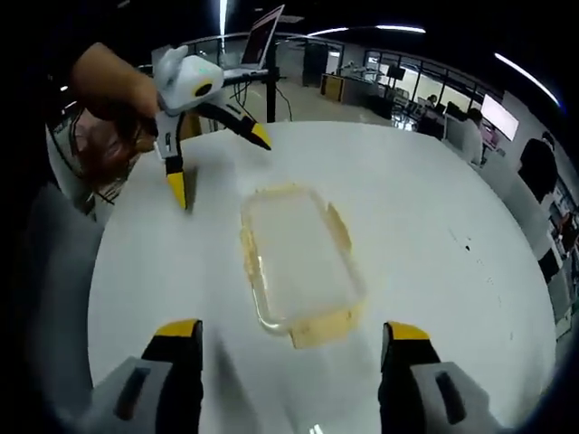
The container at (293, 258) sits 21 cm from the camera.
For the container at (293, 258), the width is 12 cm.
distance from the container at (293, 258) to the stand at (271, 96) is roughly 70 cm
